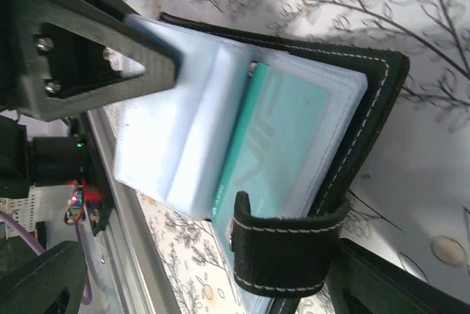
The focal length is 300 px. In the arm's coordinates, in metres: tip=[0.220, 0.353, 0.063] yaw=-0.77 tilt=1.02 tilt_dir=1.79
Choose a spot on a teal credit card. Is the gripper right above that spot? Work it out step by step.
Teal credit card: at (284, 106)
Going straight down, the gripper lands at: (312, 232)
Error right in the image ~ 0.005 m (as if seen from straight overhead; perspective puts the point's pixel left of the landing spot)
Error up in the image ~ 0.051 m
Image right, in the arm's axes = (cos(yaw), sin(yaw)) = (cos(-0.77), sin(-0.77)) = (0.718, -0.696)
Image up, in the arm's axes = (-sin(yaw), cos(yaw)) = (0.696, 0.718)
Move = error right * image right + error up * image up = 0.005 * (0.718, -0.696) + 0.051 * (0.696, 0.718) = (0.039, 0.033) m
New position = tip + move = (0.220, 0.353) + (0.039, 0.033) = (0.259, 0.386) m
Distance to move = sqrt(0.039**2 + 0.033**2) = 0.051 m
Lined up (within 0.02 m)? 0.051 >= 0.02, so no
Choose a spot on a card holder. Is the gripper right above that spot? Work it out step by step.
Card holder: at (384, 65)
Going straight down, the gripper lands at: (312, 232)
Error right in the image ~ 0.038 m
Error up in the image ~ 0.058 m
Image right, in the arm's axes = (cos(yaw), sin(yaw)) = (cos(-0.77), sin(-0.77)) = (0.718, -0.696)
Image up, in the arm's axes = (-sin(yaw), cos(yaw)) = (0.696, 0.718)
Move = error right * image right + error up * image up = 0.038 * (0.718, -0.696) + 0.058 * (0.696, 0.718) = (0.068, 0.015) m
New position = tip + move = (0.220, 0.353) + (0.068, 0.015) = (0.288, 0.368) m
Distance to move = sqrt(0.068**2 + 0.015**2) = 0.070 m
Lined up (within 0.02 m)? 0.070 >= 0.02, so no
